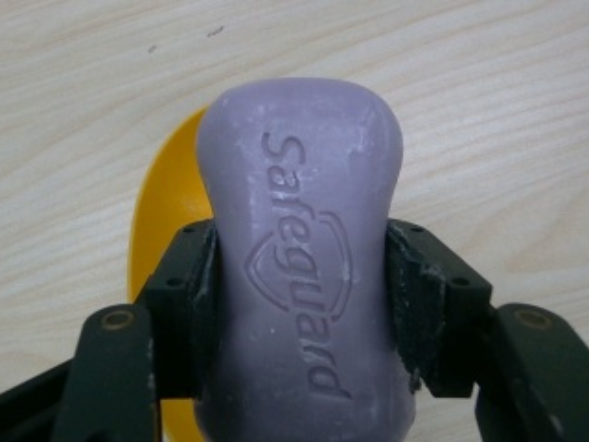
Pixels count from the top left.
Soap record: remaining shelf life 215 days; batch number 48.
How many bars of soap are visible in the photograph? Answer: There is one bar of soap visible.
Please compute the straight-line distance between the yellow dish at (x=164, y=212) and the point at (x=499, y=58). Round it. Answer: 0.18 meters
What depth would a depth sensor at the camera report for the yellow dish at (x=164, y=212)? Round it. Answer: 0.14 meters
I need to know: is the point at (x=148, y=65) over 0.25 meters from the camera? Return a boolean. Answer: false
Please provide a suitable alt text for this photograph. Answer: A robotic gripper holds a purple bar of soap above a yellow dish.
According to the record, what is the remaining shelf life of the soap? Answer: 215 days.
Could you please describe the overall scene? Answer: A black two-jawed gripper is grasping a purple bar of soap embossed with the word "Safeguard". Behind the soap is a yellow dish, partly hidden from view. The surface beneath is pale with a wood-grain pattern.
